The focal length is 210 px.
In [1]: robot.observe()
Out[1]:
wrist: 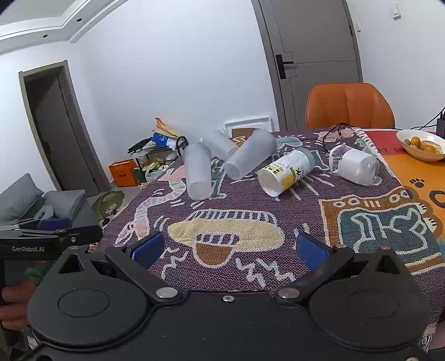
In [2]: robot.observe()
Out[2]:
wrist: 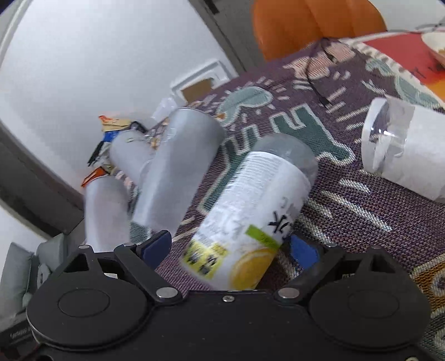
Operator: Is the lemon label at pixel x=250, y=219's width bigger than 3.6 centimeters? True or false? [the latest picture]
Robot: True
